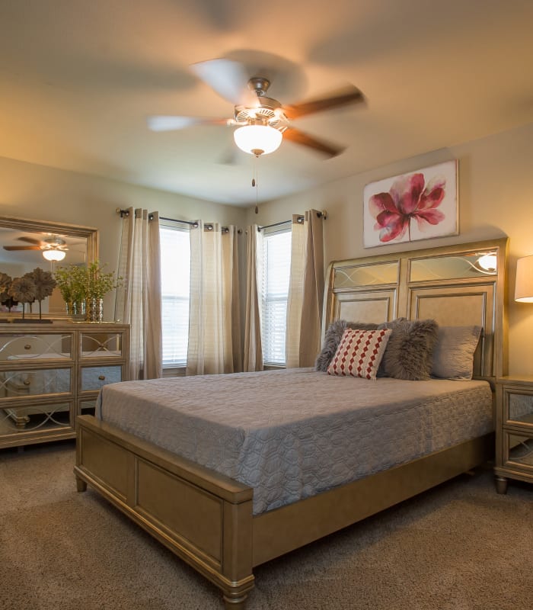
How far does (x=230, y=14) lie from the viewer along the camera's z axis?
221 centimetres

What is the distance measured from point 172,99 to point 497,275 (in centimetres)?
263

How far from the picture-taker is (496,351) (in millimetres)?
3354

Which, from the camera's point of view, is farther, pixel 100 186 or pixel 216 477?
pixel 100 186

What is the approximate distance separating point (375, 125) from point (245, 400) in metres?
2.32

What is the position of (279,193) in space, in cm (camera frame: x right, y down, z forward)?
(15, -126, 521)

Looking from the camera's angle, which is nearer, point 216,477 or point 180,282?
point 216,477

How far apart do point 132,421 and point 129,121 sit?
2173 mm

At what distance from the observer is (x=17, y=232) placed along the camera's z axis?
4.10 meters

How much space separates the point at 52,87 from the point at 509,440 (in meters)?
3.64

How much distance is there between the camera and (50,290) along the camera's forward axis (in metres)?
3.95

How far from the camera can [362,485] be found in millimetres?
2121

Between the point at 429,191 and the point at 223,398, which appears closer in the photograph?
the point at 223,398

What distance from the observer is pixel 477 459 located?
9.84 feet

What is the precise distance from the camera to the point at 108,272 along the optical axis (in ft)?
15.2

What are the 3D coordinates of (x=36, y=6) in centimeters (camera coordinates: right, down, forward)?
(-107, -139, 214)

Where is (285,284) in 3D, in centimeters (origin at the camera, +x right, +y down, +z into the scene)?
(22, -24, 534)

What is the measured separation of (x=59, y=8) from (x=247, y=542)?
2465 millimetres

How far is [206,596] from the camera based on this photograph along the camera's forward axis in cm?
178

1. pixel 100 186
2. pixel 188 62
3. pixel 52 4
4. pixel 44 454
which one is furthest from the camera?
pixel 100 186

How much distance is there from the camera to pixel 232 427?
5.94ft

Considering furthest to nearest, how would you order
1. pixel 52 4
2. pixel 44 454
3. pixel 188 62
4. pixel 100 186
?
pixel 100 186 → pixel 44 454 → pixel 188 62 → pixel 52 4

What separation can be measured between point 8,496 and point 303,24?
3.12 metres
